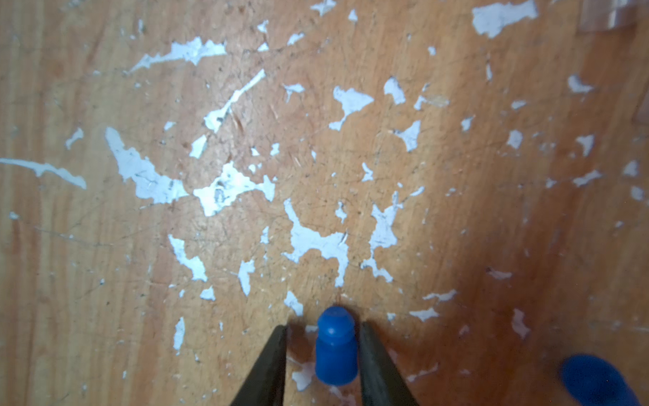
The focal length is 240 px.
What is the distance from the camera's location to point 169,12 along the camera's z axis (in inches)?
3.40

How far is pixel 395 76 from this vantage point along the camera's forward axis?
8.4 cm

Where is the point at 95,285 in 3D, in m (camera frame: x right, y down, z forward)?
(-0.100, 0.034, 0.105)

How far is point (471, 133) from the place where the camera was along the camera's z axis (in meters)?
0.084

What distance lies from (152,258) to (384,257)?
96 millimetres

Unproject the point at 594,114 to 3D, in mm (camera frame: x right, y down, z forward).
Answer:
(90, -28, 80)

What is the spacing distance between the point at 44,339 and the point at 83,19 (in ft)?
0.432

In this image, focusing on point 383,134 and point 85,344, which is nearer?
point 383,134

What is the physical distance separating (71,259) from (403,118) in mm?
149

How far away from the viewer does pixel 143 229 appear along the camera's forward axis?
0.100 meters

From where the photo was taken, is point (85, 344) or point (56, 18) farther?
point (85, 344)

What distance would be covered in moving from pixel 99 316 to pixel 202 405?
2.33 inches

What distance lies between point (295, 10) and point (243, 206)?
0.069 metres

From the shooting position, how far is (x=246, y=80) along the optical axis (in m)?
0.088

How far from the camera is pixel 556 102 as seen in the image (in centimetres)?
8.1

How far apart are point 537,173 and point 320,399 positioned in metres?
0.118

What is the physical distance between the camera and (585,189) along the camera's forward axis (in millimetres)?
84

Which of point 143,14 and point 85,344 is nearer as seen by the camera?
point 143,14

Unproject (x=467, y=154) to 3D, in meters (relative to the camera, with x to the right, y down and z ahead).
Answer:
(0.051, -0.016, 0.085)

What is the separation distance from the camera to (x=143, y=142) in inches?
3.71

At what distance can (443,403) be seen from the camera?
0.328 feet
